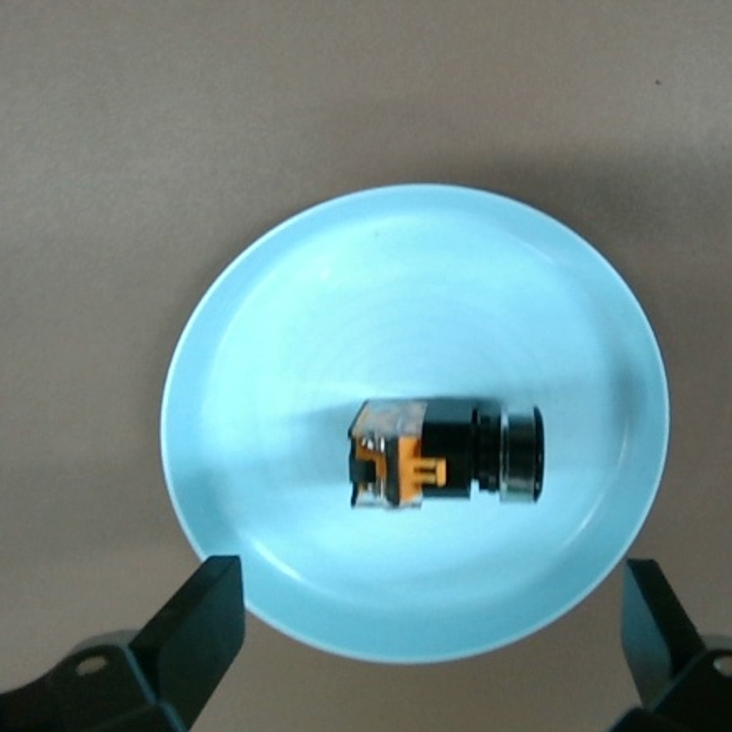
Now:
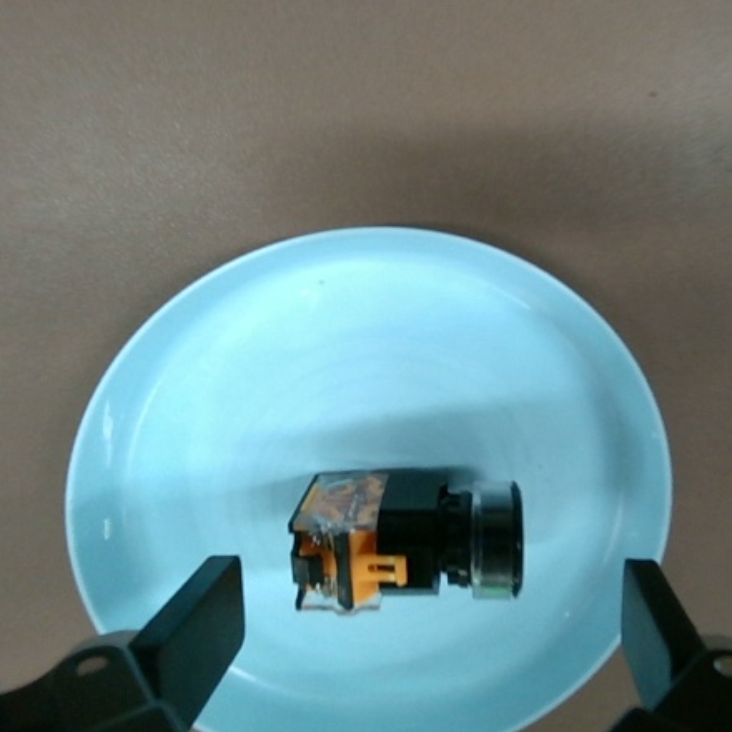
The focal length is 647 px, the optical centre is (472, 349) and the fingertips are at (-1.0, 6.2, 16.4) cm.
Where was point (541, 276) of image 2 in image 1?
[561, 230]
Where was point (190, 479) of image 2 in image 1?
[260, 402]
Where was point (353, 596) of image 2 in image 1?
[400, 494]
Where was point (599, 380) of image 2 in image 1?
[610, 327]
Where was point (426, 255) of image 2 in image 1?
[462, 211]
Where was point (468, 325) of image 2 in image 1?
[498, 274]
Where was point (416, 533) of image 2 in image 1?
[454, 442]
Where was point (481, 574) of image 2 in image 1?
[508, 480]
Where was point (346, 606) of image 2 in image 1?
[394, 503]
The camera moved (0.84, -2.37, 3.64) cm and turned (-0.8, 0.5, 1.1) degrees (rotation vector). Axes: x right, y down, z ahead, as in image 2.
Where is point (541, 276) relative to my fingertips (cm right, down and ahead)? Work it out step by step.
Match in image 1: (561, 230)
Lens distortion: small
With the camera's turn undone = (561, 230) rotated by (0.8, -0.5, -1.1) degrees = (553, 219)
Shift in y = 219 − 276 = -57 px
Pixels from centre = 219 − 349 = -130 px
Depth = (focal length × move down − pixels from centre × move ahead) ÷ shift = (647 × (-2.37) − (-130) × 3.64) ÷ (-57) = (-1533.39 − (-473.2)) ÷ (-57) = -1060.19 ÷ (-57) = 18.6 cm
Right of the camera = (x − centre x) × depth ÷ focal length = (541 − 472) × 18.6 ÷ 647 = 2.0 cm
Down from the camera = (y − centre y) × depth ÷ focal length = (276 − 349) × 18.6 ÷ 647 = -2.1 cm
Offset = (right, down, depth) − fingertips = (2.0, -2.1, 18.6) − (-1.0, 6.2, 16.4) = (3.0, -8.3, 2.2) cm
Between the fingers? no
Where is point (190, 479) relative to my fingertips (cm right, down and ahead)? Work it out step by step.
Match in image 1: (260, 402)
Lens distortion: small
With the camera's turn undone = (260, 402) rotated by (0.8, -0.5, -1.1) degrees = (255, 397)
Shift in y = 397 − 479 = -82 px
Pixels from centre = 397 − 349 = 48 px
Depth = (focal length × move down − pixels from centre × move ahead) ÷ shift = (647 × (-2.37) − 48 × 3.64) ÷ (-82) = (-1533.39 − 174.72) ÷ (-82) = -1708.11 ÷ (-82) = 20.8 cm
Right of the camera = (x − centre x) × depth ÷ focal length = (190 − 472) × 20.8 ÷ 647 = -9.1 cm
Down from the camera = (y − centre y) × depth ÷ focal length = (479 − 349) × 20.8 ÷ 647 = 4.2 cm
Offset = (right, down, depth) − fingertips = (-9.1, 4.2, 20.8) − (-1.0, 6.2, 16.4) = (-8.1, -2.0, 4.4) cm
Between the fingers? no
